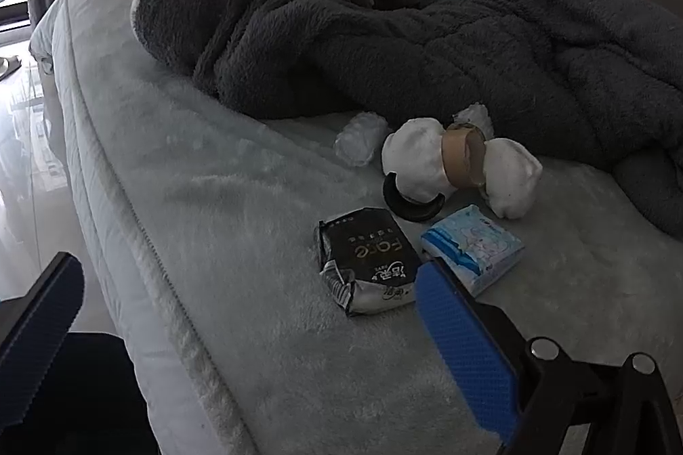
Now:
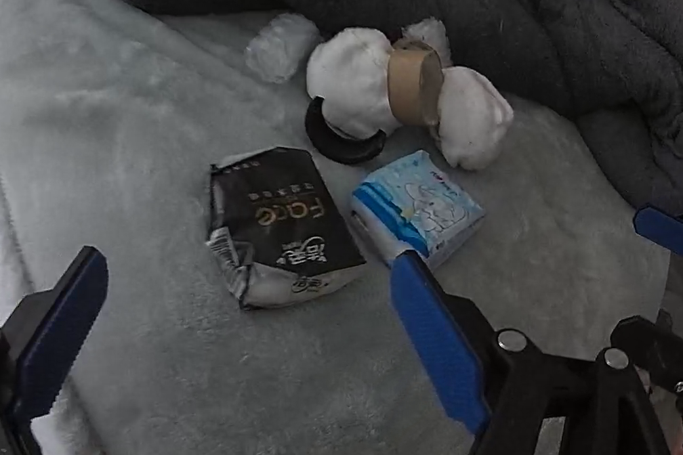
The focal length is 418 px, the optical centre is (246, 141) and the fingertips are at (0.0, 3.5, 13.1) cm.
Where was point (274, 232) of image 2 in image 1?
[368, 261]
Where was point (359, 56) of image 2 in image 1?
[419, 140]
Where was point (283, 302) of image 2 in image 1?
[377, 309]
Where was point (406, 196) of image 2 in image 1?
[461, 236]
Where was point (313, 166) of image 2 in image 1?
[391, 219]
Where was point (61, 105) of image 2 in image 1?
[196, 186]
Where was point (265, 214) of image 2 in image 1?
[361, 250]
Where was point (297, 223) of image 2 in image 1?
[384, 254]
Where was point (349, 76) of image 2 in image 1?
[413, 156]
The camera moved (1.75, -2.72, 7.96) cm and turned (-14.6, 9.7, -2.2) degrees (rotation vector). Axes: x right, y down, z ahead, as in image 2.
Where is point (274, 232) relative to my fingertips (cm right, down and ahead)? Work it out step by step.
Match in image 1: (368, 261)
Lens distortion: too large to triangulate
Depth by eye ≈ 17.2 cm
Right of the camera = (x − centre x) × depth ÷ focal length = (274 − 246) × 17.2 ÷ 418 = 1.2 cm
Down from the camera = (y − centre y) × depth ÷ focal length = (232 − 141) × 17.2 ÷ 418 = 3.7 cm
Offset = (right, down, depth) − fingertips = (1.2, 3.7, 17.2) − (0.0, 3.5, 13.1) = (1.2, 0.2, 4.1) cm
Is that point where the fingertips would close? no
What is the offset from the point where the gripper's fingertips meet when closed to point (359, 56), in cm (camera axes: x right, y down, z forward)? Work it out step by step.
Match in image 1: (419, 140)
Lens distortion: too large to triangulate
Depth by eye ≈ 24.9 cm
Right of the camera ≈ 7.0 cm
Down from the camera ≈ -5.3 cm
Offset = (right, down, depth) − fingertips = (7.0, -5.3, 24.9) − (0.0, 3.5, 13.1) = (7.0, -8.8, 11.8) cm
Is that point where the fingertips would close? no
